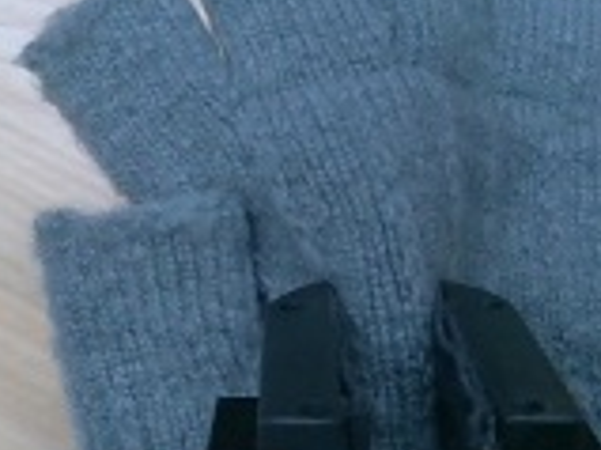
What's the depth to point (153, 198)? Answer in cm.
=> approx. 16.0 cm
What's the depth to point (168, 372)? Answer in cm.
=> approx. 13.6 cm
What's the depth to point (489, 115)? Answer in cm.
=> approx. 16.6 cm
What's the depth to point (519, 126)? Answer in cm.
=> approx. 16.6 cm
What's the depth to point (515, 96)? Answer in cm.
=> approx. 16.9 cm
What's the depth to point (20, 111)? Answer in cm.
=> approx. 18.0 cm
